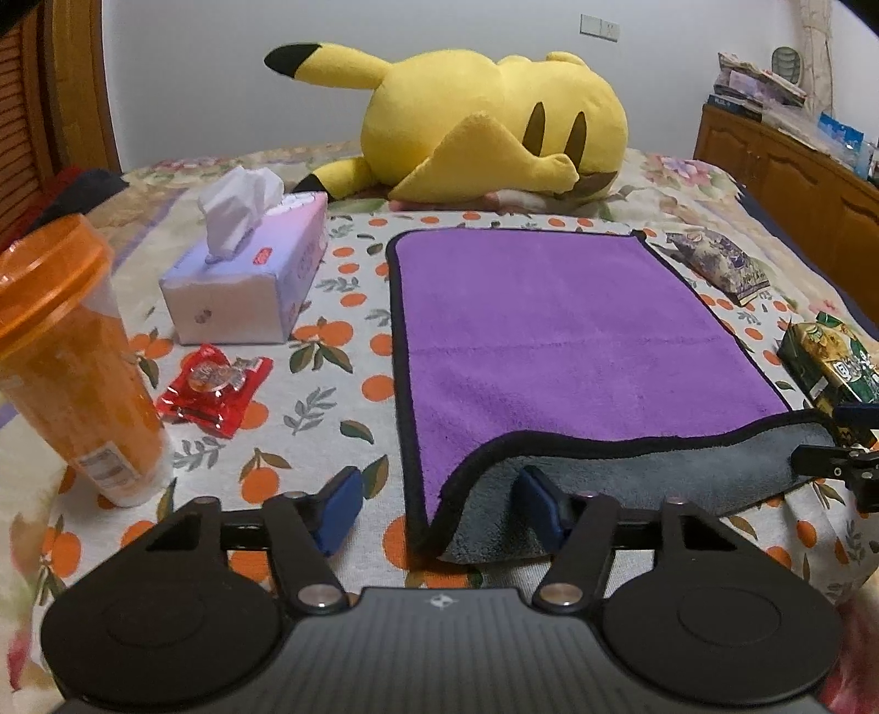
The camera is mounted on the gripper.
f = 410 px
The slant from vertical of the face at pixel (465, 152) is 17°.
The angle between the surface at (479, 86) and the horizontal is 46°.
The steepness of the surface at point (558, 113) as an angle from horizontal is 64°.
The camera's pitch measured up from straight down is 49°.
